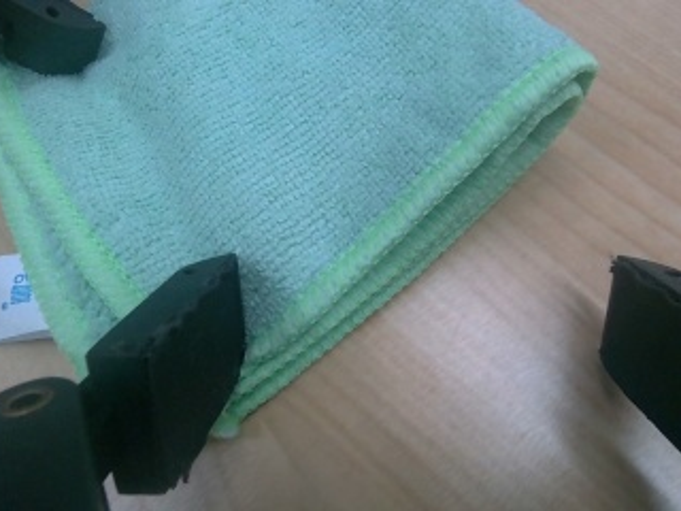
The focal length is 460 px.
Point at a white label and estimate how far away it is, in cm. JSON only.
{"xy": [9, 299], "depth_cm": 10.5}
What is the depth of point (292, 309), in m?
0.087
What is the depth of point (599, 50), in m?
0.140
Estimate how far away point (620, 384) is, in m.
0.093
